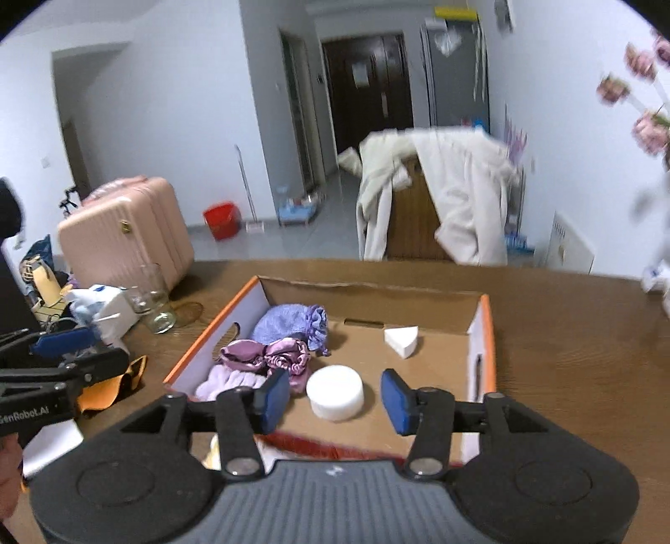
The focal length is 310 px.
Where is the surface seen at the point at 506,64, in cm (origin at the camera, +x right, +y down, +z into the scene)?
(115.9, -161.9, 140.8)

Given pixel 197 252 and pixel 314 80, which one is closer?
pixel 197 252

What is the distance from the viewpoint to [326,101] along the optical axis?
12.616 ft

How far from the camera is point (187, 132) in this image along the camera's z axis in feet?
7.894

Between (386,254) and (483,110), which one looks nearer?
(386,254)

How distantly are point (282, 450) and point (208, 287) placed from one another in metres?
0.443

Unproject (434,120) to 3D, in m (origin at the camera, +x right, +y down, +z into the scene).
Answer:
(0.890, -1.647, 2.377)

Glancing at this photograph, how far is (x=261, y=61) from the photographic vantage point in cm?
213.3

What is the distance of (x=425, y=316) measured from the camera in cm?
40.6

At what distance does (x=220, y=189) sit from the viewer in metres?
2.736

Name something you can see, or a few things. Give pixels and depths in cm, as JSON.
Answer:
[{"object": "orange box", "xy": [486, 335], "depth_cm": 30.6}, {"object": "purple pouch", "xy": [289, 324], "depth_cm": 40.9}]

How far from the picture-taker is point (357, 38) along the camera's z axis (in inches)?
124.98

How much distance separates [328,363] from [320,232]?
91.46 inches

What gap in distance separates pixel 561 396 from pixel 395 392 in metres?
0.323

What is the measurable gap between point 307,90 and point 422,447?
4.193 meters

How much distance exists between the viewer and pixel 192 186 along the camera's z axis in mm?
2773

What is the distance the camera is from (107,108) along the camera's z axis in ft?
7.525

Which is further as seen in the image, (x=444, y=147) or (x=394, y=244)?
(x=394, y=244)
